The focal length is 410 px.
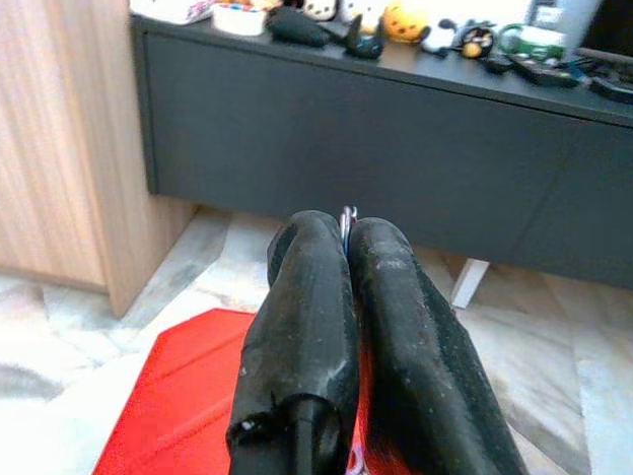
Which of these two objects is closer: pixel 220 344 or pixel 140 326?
pixel 220 344

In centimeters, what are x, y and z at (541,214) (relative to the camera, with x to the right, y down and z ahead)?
(44.5, -4.5, 80.8)

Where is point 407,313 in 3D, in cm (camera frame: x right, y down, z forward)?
(1.3, 1.1, 6.0)

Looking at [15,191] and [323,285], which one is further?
[15,191]

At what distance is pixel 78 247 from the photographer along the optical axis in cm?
77.9

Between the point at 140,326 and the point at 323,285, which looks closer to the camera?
the point at 323,285

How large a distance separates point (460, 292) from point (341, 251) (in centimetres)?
104.2

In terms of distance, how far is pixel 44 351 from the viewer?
2.625 ft

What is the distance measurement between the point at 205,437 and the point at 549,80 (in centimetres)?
85.2

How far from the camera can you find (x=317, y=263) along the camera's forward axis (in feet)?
0.22

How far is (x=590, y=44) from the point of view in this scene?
2.847 feet

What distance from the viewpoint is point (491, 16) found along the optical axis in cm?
98.9

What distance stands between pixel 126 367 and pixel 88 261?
0.22 m

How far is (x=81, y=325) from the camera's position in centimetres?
85.9

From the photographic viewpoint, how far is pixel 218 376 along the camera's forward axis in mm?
305

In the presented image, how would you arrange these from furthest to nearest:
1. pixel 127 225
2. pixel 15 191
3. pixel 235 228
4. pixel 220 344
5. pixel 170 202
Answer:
pixel 235 228
pixel 170 202
pixel 127 225
pixel 15 191
pixel 220 344

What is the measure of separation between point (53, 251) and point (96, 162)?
232 mm

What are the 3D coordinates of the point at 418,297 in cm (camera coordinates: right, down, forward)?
(1.6, 0.9, 6.4)

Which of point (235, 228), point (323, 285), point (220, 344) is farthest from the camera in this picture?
point (235, 228)

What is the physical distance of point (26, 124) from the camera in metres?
0.64

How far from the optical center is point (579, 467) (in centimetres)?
77.9

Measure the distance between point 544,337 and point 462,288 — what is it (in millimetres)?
240

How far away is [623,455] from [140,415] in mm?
949
